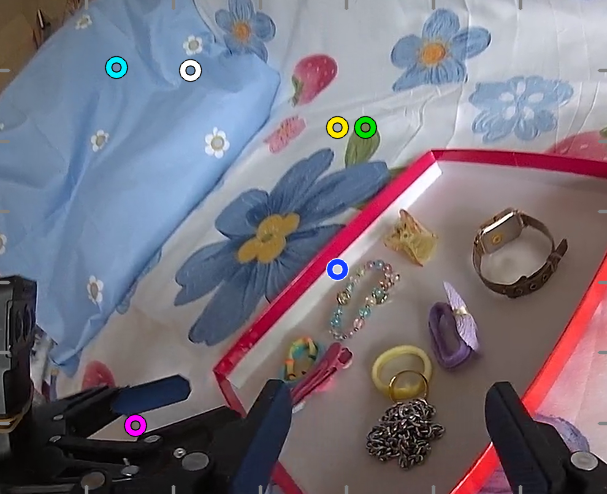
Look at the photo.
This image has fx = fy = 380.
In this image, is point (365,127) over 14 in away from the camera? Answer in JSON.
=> {"value": true}
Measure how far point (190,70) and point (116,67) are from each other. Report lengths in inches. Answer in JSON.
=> {"value_in": 7.2}
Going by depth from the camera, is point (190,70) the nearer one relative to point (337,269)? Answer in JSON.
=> {"value": false}
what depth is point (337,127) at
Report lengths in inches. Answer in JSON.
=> {"value_in": 20.1}
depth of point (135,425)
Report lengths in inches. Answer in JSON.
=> {"value_in": 12.9}
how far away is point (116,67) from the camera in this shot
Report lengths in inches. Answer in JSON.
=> {"value_in": 27.7}
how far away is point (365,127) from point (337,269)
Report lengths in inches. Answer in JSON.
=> {"value_in": 8.9}
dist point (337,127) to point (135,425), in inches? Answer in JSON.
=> {"value_in": 17.5}
